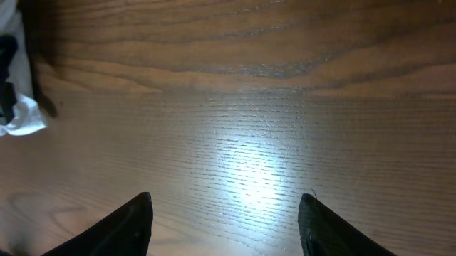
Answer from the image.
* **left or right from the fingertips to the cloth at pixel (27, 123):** Left.
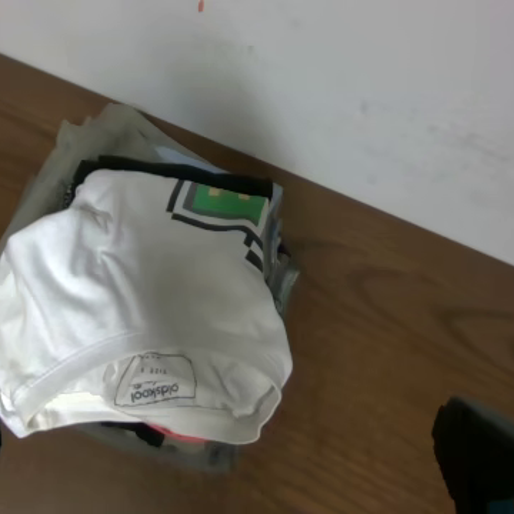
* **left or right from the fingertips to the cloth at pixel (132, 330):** Left.
